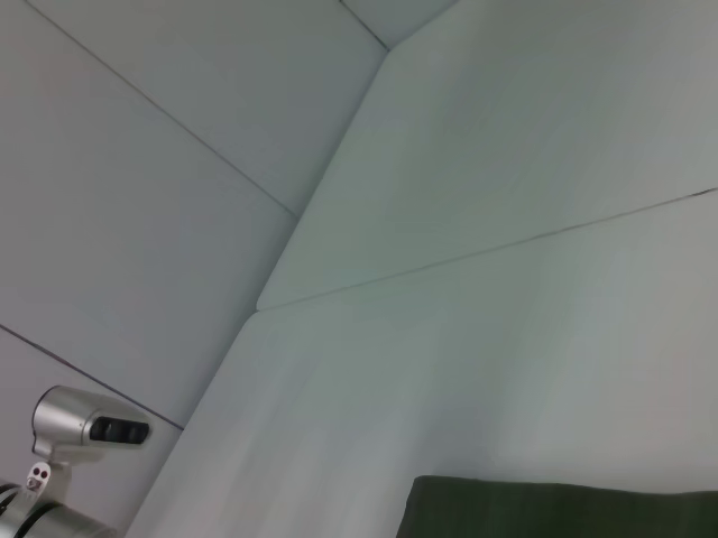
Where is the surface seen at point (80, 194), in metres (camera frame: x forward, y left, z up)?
(0.998, 0.415, 0.112)

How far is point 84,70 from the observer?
1029 mm

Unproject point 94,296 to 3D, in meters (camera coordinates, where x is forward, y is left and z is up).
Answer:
(0.989, 0.391, -0.037)

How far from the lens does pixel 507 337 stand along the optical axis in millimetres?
567

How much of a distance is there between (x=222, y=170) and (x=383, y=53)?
1.455 feet

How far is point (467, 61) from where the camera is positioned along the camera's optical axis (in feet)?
3.31

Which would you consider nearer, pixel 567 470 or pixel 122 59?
pixel 567 470

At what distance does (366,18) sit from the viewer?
1.32 meters

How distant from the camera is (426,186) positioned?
862 mm

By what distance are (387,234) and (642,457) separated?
1.659ft

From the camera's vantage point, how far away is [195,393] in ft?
3.44

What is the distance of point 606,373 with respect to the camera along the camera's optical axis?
18.39 inches

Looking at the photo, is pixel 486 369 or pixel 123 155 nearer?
pixel 486 369

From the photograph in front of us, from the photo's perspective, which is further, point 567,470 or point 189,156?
point 189,156

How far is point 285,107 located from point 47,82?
38.8 cm

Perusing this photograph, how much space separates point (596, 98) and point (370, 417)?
38.7 centimetres

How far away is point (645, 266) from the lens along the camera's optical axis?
1.635ft

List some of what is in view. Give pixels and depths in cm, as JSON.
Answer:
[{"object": "shirt", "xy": [561, 510], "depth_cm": 40.6}]
